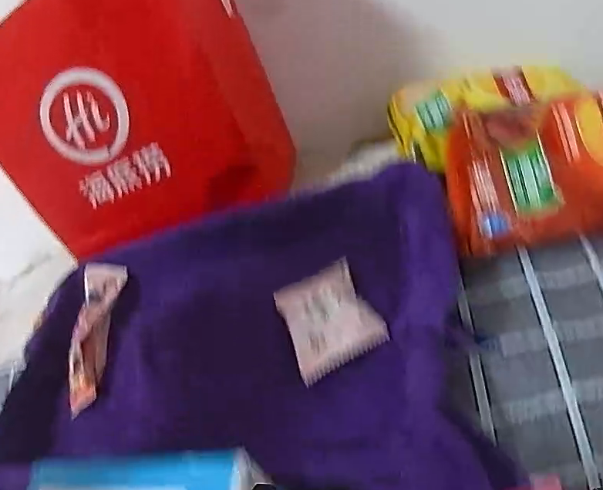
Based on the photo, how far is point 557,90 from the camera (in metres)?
0.340

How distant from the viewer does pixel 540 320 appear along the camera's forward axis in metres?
0.230

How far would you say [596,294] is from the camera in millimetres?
229

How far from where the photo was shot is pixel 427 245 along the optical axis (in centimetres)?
25.2

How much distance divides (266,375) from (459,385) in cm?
11.4

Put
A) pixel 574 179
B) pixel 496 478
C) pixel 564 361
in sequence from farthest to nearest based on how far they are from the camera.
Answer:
pixel 574 179 → pixel 564 361 → pixel 496 478

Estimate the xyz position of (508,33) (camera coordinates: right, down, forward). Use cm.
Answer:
(17.7, -21.5, 39.7)

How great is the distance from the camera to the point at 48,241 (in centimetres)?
57.9

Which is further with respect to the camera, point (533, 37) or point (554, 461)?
point (533, 37)

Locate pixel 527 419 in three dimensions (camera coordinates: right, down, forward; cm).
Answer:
(10.4, 7.9, 19.1)

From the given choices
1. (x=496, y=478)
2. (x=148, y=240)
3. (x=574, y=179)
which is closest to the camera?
(x=496, y=478)

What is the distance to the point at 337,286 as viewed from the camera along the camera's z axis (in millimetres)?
283

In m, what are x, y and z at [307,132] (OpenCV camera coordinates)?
(0.001, -0.116, 0.482)

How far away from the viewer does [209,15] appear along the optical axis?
1.084 ft

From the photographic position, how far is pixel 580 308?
0.744 ft

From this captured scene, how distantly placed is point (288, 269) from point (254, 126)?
0.132 m

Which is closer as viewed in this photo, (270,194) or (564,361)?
(564,361)

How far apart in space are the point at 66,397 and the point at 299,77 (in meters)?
0.346

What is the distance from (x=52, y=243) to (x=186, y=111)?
1.150ft

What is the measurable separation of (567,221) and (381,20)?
0.265 m

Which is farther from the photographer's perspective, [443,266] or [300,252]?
[300,252]

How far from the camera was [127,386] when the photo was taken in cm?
31.9

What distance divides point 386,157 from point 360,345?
225mm
